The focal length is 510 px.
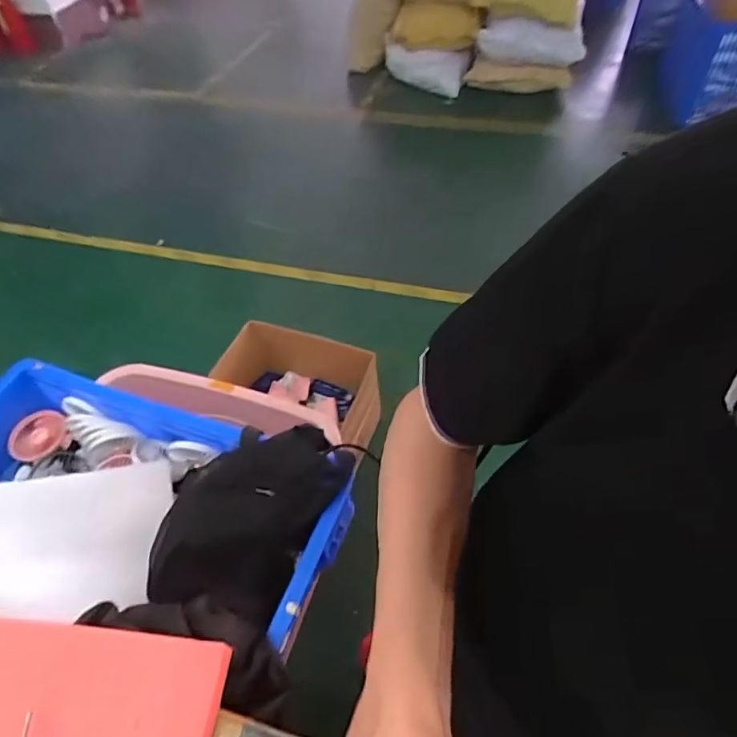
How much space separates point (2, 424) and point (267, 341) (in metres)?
0.538

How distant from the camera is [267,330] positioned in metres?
1.160

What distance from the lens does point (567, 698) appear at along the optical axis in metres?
0.412

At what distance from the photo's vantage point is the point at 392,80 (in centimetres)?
206.1

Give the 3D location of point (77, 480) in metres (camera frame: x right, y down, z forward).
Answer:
(-0.388, 0.149, 0.679)

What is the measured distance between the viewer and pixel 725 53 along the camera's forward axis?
1.690 meters

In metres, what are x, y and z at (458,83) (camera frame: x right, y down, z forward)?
(0.369, -1.167, 2.088)

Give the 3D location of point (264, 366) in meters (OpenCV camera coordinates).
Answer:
(-0.249, -0.005, 1.224)

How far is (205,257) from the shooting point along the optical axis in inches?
64.31

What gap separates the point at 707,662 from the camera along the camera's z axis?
1.316ft

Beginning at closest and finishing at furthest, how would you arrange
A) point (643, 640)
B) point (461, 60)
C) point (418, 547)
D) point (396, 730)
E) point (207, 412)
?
point (396, 730) → point (418, 547) → point (643, 640) → point (207, 412) → point (461, 60)

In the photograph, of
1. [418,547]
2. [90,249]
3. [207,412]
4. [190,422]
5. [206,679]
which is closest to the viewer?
[418,547]

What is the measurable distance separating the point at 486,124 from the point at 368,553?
172.9 cm

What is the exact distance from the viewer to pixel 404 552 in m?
0.299

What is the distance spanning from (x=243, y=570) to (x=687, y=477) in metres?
0.509

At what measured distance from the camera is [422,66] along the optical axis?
2.019m

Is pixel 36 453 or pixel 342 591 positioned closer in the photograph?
pixel 36 453

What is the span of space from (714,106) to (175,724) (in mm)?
2276

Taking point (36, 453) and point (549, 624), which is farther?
point (36, 453)

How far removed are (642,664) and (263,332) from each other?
0.934 m

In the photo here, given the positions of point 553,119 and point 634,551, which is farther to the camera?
point 553,119

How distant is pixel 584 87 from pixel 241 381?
1.880 meters

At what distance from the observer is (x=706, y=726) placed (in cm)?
37.9
